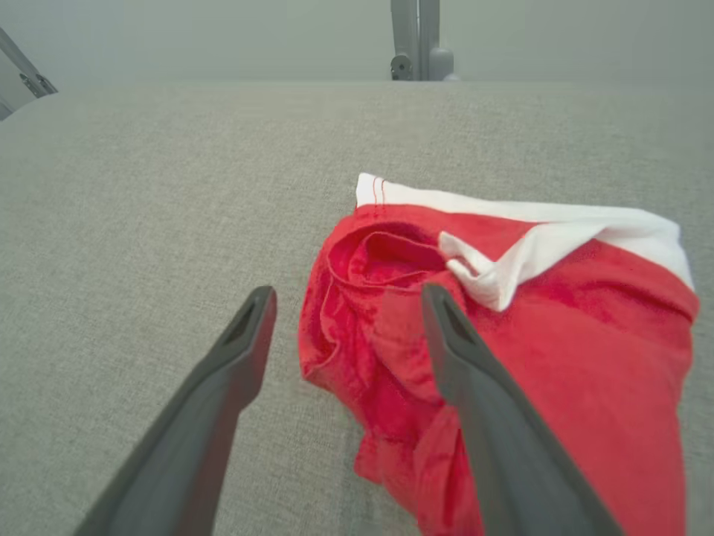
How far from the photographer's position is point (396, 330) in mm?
137

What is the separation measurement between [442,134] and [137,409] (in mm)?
279

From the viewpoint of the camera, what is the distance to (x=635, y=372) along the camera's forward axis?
0.443ft

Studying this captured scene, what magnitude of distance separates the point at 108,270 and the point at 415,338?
0.242 meters

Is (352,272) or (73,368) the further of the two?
(73,368)

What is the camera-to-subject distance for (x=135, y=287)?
0.811 ft

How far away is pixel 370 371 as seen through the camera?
0.464 feet

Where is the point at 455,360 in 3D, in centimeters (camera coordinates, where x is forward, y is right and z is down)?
(8.3, 2.2, 2.1)

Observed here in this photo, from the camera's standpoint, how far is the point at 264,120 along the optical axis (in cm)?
33.6

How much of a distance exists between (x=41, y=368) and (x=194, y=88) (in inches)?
12.96

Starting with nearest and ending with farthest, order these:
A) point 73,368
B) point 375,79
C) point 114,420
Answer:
point 114,420 < point 73,368 < point 375,79

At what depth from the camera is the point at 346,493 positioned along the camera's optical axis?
0.168m

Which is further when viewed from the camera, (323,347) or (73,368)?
(73,368)

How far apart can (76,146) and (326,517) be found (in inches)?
17.02

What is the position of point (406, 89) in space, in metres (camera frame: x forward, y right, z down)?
(0.343, 0.046, -0.165)

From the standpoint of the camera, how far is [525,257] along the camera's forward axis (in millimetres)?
158

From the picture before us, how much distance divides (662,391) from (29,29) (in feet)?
4.103

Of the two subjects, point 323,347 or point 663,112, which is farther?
point 663,112

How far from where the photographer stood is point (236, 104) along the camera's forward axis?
1.197ft

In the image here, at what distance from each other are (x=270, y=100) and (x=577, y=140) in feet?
0.887

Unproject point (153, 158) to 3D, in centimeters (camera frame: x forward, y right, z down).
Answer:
(32.8, -18.8, -10.2)

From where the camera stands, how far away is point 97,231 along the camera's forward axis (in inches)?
11.26

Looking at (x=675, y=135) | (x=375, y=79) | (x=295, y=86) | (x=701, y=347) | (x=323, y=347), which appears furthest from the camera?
(x=375, y=79)
